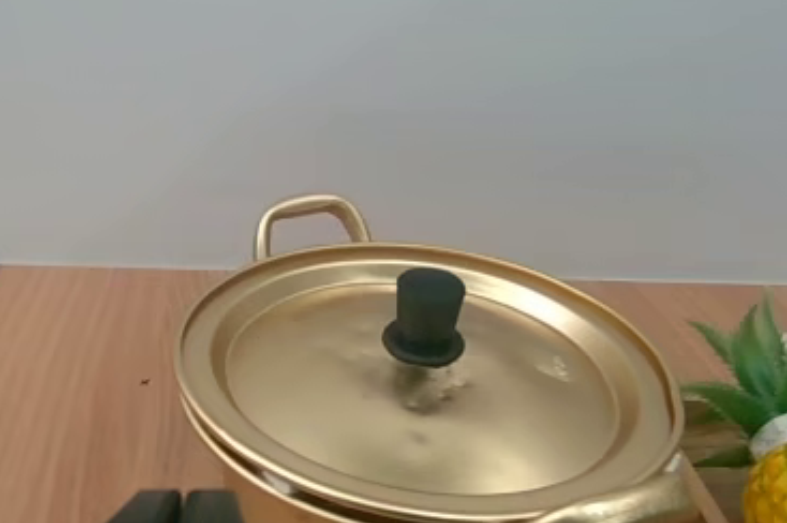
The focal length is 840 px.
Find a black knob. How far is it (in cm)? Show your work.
Pixel: (419, 337)
Edges: (423, 269), (423, 365)
Size in the image = 365 - 269 = 96 px
Actual size ≈ 3.2 cm
Distance = focal length × actual size / size in the image = 840 × 3.2 / 96 = 28.0 cm
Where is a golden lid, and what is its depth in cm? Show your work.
Pixel: (552, 412)
Edges: (178, 352), (680, 415)
Size in the image = √((680 - 178)² + (415 - 352)²) = 506 px
Actual size ≈ 16.4 cm
Distance = focal length × actual size / size in the image = 840 × 16.4 / 506 = 27.2 cm
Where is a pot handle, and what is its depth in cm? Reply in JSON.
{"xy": [305, 204], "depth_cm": 36.0}
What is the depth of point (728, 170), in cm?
46.8
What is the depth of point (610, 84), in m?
0.44
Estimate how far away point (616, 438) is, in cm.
25.8
